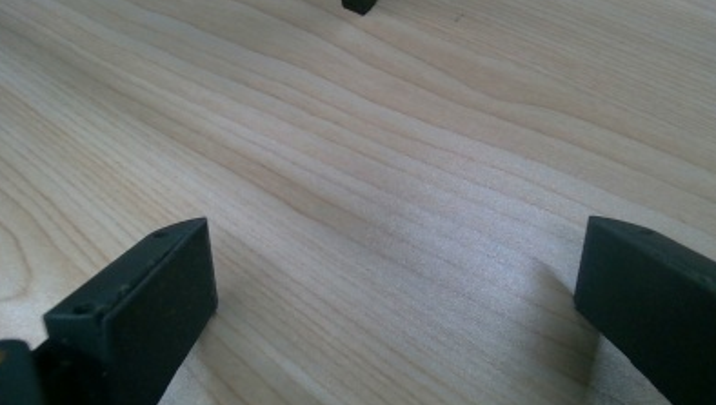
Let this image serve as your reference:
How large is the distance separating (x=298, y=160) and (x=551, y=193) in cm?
7.3

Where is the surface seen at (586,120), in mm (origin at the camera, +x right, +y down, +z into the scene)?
(71, -26, 123)

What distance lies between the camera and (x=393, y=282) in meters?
0.100

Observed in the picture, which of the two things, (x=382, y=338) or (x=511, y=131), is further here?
(x=511, y=131)

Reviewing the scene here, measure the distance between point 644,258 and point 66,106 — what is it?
6.35 inches

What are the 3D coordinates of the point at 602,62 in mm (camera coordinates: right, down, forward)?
(84, -48, 135)

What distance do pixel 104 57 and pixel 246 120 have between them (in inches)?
2.39

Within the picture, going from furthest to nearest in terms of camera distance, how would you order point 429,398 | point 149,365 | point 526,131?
point 526,131, point 429,398, point 149,365

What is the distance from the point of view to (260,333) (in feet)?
0.308

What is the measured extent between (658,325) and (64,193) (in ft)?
0.473

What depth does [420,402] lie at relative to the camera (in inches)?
3.44

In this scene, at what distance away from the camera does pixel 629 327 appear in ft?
0.241

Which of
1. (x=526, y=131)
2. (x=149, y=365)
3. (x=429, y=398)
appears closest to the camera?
(x=149, y=365)

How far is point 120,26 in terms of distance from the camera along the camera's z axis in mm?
144

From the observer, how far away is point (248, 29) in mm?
143

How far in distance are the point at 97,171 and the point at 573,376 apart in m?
0.138

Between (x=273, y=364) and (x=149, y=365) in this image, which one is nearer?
(x=149, y=365)

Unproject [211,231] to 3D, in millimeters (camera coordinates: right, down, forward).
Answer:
(-40, 8, 106)

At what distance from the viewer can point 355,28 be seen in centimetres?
14.3

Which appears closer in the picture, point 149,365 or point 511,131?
point 149,365

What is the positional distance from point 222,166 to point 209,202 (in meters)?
0.012

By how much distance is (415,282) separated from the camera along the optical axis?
100 millimetres

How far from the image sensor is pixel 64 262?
0.333 ft
